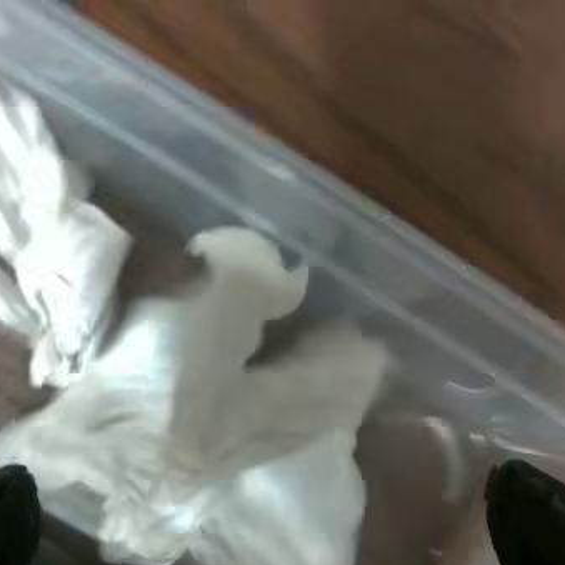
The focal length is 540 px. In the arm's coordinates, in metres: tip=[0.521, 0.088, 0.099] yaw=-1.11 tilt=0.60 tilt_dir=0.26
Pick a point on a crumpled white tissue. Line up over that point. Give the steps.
Crumpled white tissue: pixel (207, 400)
Where the gripper would land: (226, 445)
Offset right in the picture ≈ -0.005 m
Offset up in the picture ≈ 0.013 m
Picture right, in the arm's axes = (cos(yaw), sin(yaw)) = (cos(-1.11), sin(-1.11)) = (0.445, -0.896)
Picture up, in the arm's axes = (-sin(yaw), cos(yaw)) = (0.896, 0.445)
Move = offset right × picture right + offset up × picture up = -0.005 × (0.445, -0.896) + 0.013 × (0.896, 0.445) = (0.009, 0.010) m
Goal = tip + move = (0.521, 0.088) + (0.009, 0.010) = (0.530, 0.098) m
Distance to move = √(0.009² + 0.010²) = 0.013 m
Already lined up (within 0.02 m)? 0.013 < 0.02, so yes
